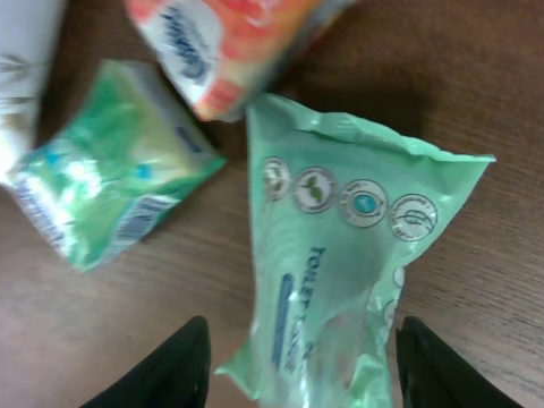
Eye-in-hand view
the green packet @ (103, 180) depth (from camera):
12.8 cm
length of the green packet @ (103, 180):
7.2 cm
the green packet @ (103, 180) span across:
4.8 cm
